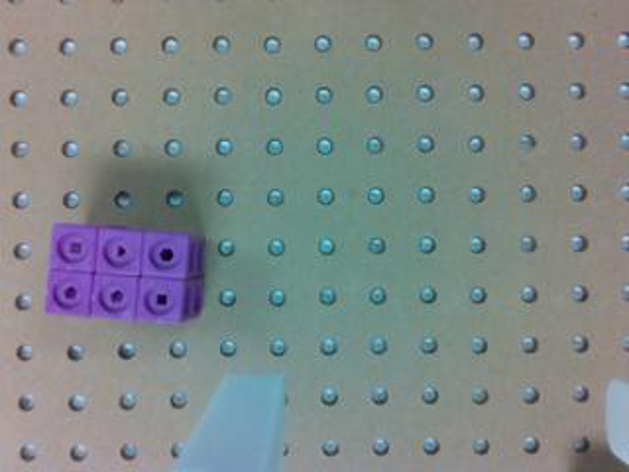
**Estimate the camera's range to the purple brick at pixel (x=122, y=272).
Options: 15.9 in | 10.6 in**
10.6 in

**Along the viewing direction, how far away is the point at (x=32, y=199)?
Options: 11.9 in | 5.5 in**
11.9 in

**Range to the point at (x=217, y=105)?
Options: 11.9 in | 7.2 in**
11.9 in

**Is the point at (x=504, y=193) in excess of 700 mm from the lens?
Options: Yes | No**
No

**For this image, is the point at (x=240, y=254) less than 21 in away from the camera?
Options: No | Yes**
Yes

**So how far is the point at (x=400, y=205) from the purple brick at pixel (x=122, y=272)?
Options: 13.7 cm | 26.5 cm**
13.7 cm

